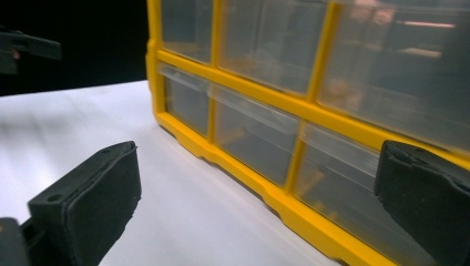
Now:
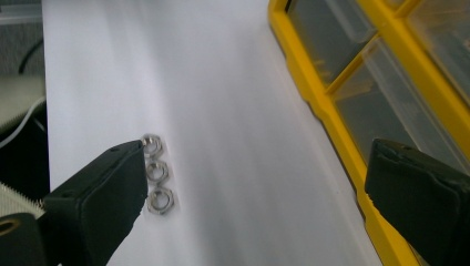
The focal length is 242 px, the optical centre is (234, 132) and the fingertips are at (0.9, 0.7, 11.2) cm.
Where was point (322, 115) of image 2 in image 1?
[212, 158]
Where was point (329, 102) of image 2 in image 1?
[215, 147]
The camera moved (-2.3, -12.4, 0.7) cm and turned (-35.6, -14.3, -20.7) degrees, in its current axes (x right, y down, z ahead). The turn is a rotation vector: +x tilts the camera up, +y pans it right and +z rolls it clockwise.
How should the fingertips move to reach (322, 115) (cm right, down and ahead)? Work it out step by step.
Match in image 1: (212, 158)
Lens distortion: small
With the camera's turn undone = (212, 158) rotated by (35.6, 14.3, 20.7) degrees = (297, -1)
Shift in y = -1 - 115 = -116 px
Pixels from centre = -1 - 132 = -133 px
Depth = (focal length * move down - pixels from centre * move ahead) / shift = (242 * (-12.4) - (-133) * 0.7) / (-116) = (-3000.8 - (-93.1)) / (-116) = -2907.7 / (-116) = 25.1 cm
Right of the camera = (x - centre x) * depth / focal length = (322 - 234) * 25.1 / 242 = 9.1 cm
Down from the camera = (y - centre y) * depth / focal length = (115 - 132) * 25.1 / 242 = -1.8 cm
From the fingertips = (right, down, depth) - fingertips = (9.1, -1.8, 25.1) - (0.9, 0.7, 11.2) = (8.2, -2.5, 13.9) cm
Between the fingers? no
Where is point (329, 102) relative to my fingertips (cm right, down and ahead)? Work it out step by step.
Match in image 1: (215, 147)
Lens distortion: small
With the camera's turn undone = (215, 147) rotated by (35.6, 14.3, 20.7) degrees = (305, -15)
Shift in y = -15 - 102 = -117 px
Pixels from centre = -15 - 132 = -147 px
Depth = (focal length * move down - pixels from centre * move ahead) / shift = (242 * (-12.4) - (-147) * 0.7) / (-117) = (-3000.8 - (-102.9)) / (-117) = -2897.9 / (-117) = 24.8 cm
Right of the camera = (x - centre x) * depth / focal length = (329 - 234) * 24.8 / 242 = 9.7 cm
Down from the camera = (y - centre y) * depth / focal length = (102 - 132) * 24.8 / 242 = -3.1 cm
From the fingertips = (right, down, depth) - fingertips = (9.7, -3.1, 24.8) - (0.9, 0.7, 11.2) = (8.8, -3.8, 13.6) cm
Between the fingers? no
